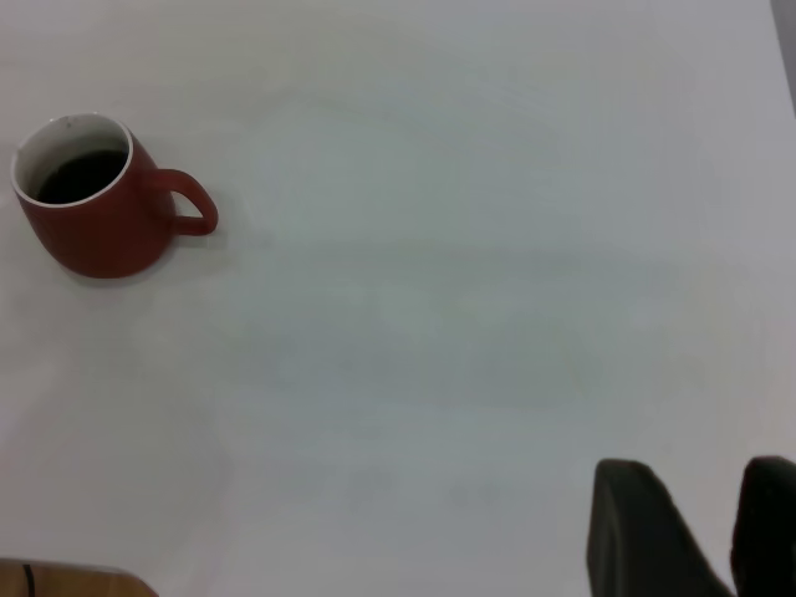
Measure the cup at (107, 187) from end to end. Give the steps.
Physical span ≈ 11.9 cm
Edge pixels: (67, 115), (151, 265)
Apparent span = √((151 − 67)² + (265 − 115)²) = 172 px
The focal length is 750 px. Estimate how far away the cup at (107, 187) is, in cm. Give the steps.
Depth = focal length × physical span ÷ apparent span = 750 × 11.9 ÷ 172 = 51.9 cm
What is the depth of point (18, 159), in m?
0.52
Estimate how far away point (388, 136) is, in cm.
64.5
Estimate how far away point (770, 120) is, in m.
0.66
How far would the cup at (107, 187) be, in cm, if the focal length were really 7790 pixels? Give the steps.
Depth = focal length × physical span ÷ apparent span = 7790 × 11.9 ÷ 172 = 539.0 cm
